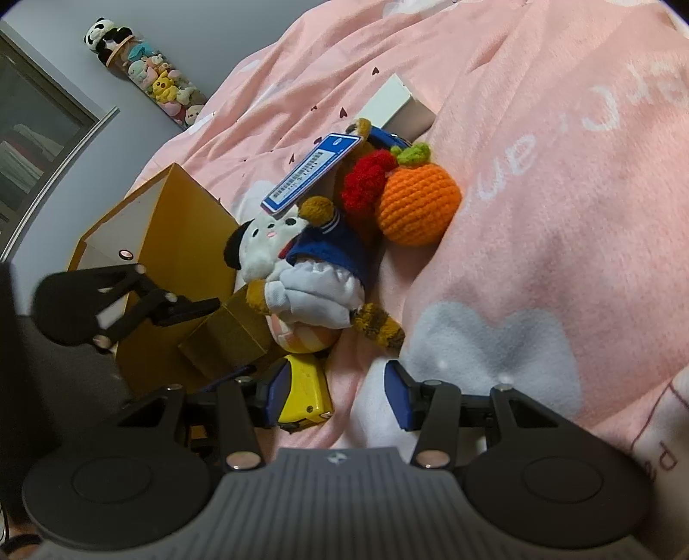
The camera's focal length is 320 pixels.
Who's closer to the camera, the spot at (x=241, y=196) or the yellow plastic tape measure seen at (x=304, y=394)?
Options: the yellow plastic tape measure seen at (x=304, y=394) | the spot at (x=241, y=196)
the yellow plastic tape measure seen at (x=304, y=394)
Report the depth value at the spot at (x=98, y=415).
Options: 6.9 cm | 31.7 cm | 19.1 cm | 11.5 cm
11.5 cm
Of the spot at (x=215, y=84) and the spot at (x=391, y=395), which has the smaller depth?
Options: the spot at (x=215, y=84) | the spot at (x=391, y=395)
the spot at (x=391, y=395)
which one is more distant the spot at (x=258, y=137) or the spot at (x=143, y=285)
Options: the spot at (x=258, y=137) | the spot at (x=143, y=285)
the spot at (x=258, y=137)
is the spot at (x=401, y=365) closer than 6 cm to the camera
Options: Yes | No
No
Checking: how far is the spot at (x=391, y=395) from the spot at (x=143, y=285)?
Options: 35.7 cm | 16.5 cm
16.5 cm
